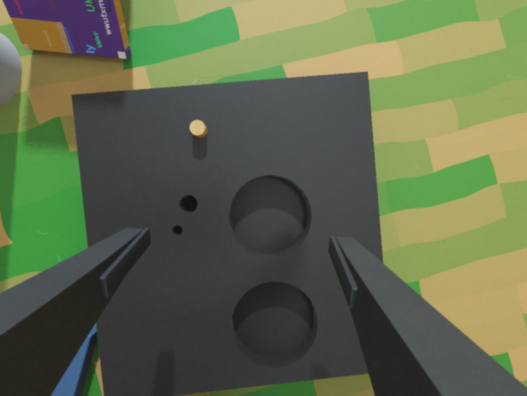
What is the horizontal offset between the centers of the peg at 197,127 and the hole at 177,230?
About 6 centimeters.
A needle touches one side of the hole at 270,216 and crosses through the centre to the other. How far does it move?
About 5 centimeters.
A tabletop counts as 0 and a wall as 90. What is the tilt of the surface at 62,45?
About 43 deg.
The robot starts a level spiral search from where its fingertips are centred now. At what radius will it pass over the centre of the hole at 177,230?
About 4 centimeters.
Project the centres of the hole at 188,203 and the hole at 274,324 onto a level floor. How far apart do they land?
About 8 centimeters.
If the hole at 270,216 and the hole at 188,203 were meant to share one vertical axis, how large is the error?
About 5 centimeters.
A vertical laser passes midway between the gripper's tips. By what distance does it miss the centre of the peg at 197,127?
About 6 centimeters.
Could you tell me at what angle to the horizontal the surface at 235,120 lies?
About 0 deg.
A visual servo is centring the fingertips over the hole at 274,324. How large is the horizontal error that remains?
About 6 centimeters.
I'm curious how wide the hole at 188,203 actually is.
About 1 centimeter.
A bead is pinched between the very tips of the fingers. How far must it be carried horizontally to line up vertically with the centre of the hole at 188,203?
About 3 centimeters.
